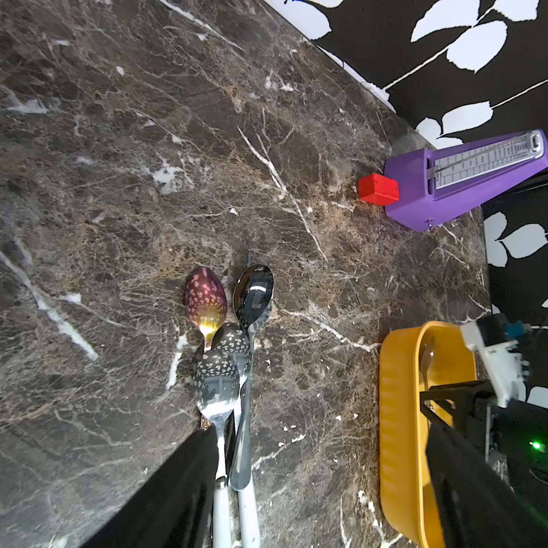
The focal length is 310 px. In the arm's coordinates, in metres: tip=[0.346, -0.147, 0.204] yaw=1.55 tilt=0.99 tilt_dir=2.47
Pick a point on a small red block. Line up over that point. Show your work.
Small red block: at (378, 189)
Where the gripper would land: (148, 390)
Offset right in the picture ≈ 0.248 m
Offset up in the picture ≈ 0.228 m
Picture right, in the arm's axes = (cos(yaw), sin(yaw)) = (cos(1.55), sin(1.55)) = (0.021, 1.000)
Picture up, in the arm's axes = (-sin(yaw), cos(yaw)) = (-1.000, 0.021)
Move = offset right · picture right + offset up · picture up = 0.248 · (0.021, 1.000) + 0.228 · (-1.000, 0.021) = (-0.223, 0.253) m
Goal = tip + move = (0.346, -0.147) + (-0.223, 0.253) = (0.123, 0.106) m
Length of the move = √((-0.223)² + 0.253²) = 0.337 m
Lined up before moving (within 0.02 m)? 0.337 ≥ 0.02, so no
